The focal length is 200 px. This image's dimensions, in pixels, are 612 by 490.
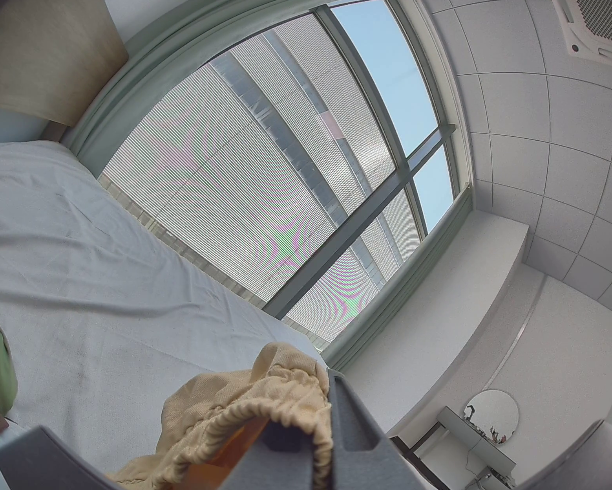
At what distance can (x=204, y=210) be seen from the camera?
1080 millimetres

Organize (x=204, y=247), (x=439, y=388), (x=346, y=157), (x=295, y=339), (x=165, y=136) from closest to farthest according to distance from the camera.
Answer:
(x=165, y=136)
(x=204, y=247)
(x=295, y=339)
(x=346, y=157)
(x=439, y=388)

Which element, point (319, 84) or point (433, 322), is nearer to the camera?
point (319, 84)

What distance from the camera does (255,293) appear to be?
4.618 feet

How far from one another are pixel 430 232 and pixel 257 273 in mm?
1830

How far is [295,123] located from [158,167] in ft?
2.67

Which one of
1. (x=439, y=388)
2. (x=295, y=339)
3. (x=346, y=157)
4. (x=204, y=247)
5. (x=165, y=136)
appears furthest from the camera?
(x=439, y=388)

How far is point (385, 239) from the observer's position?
1.79 metres

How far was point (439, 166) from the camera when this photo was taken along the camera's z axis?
1975 mm

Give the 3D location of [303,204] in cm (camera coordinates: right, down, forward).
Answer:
(-1.9, -27.9, 138.5)

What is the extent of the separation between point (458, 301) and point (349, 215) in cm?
144.1

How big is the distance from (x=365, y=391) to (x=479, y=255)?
1956 mm

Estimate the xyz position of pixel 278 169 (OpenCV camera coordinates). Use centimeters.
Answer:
(-17.2, -46.2, 122.4)

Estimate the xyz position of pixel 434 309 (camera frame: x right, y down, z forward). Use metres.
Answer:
(1.322, 0.645, 1.794)

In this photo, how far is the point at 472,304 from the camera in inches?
62.71

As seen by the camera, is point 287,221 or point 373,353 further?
point 373,353

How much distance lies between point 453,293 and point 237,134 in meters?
2.33

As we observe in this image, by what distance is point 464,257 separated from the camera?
195.5cm

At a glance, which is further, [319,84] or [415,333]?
[415,333]

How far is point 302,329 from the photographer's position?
161.9cm

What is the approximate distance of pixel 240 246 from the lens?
1.25 metres

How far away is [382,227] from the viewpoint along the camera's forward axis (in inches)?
67.78

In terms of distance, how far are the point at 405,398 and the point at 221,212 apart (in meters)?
2.07
